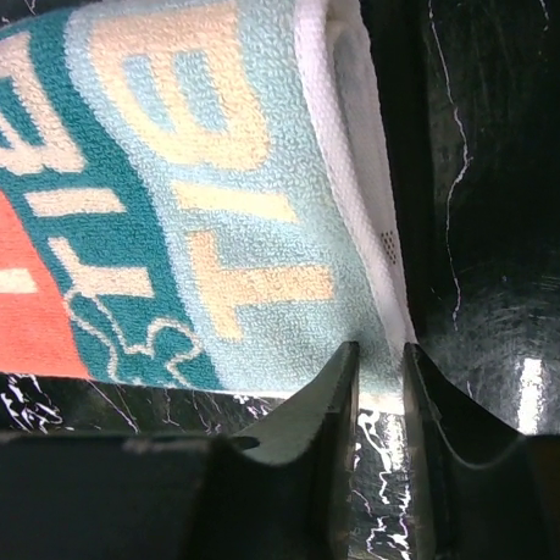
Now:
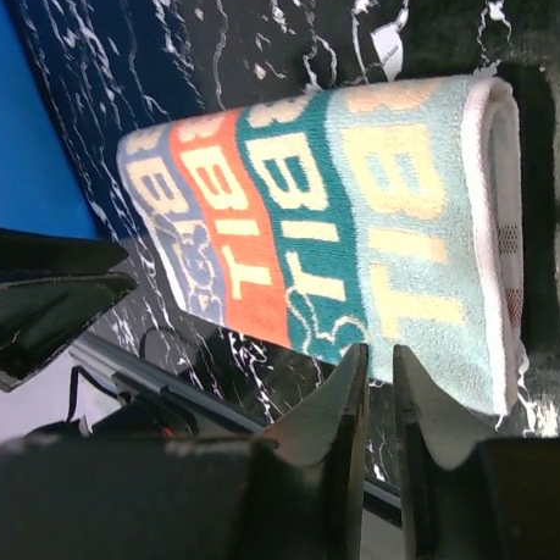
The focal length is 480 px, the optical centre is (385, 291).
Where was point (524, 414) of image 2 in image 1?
[378, 458]
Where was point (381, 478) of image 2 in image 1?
hidden
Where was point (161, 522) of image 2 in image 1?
on the gripper
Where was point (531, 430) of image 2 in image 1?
[387, 471]
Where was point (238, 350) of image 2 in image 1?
[19, 412]
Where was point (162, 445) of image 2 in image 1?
on the gripper
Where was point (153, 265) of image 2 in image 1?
out of view
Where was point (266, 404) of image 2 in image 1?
hidden
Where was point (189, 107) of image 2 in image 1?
out of view
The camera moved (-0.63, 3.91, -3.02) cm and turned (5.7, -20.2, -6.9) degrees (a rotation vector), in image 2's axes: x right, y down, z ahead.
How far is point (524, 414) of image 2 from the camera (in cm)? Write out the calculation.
In image 1: (378, 458)
Lens distortion: small
With the camera's turn undone = (378, 458) rotated by (-5.7, 20.2, 6.9) degrees = (531, 533)
Shift in y = 533 - 414 = 119 px
Pixels from centre = 533 - 291 = 242 px
Depth = (focal length * move down - pixels from centre * move ahead) / shift = (480 * 3.91 - 242 * (-3.02)) / 119 = (1876.8 - (-730.84)) / 119 = 2607.64 / 119 = 21.9 cm
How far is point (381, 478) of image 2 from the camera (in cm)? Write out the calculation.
In image 1: hidden, so can't triangulate
Depth by eye ~ 32.3 cm
